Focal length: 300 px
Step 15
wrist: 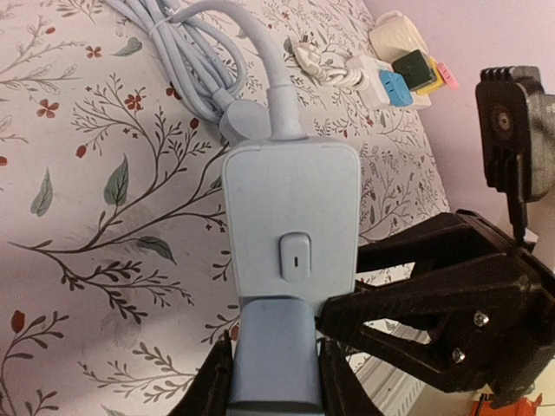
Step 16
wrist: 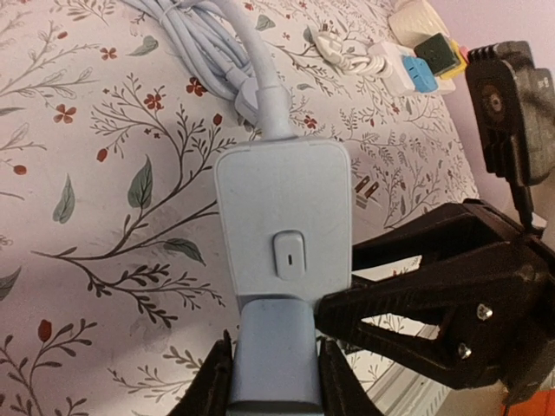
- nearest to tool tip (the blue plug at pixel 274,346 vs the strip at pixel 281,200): the blue plug
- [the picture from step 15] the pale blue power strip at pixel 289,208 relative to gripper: right 0.4 cm; up 4.7 cm; forward 2.0 cm
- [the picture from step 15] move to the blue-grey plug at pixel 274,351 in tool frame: left 0.1 cm; up 1.5 cm; back 1.0 cm
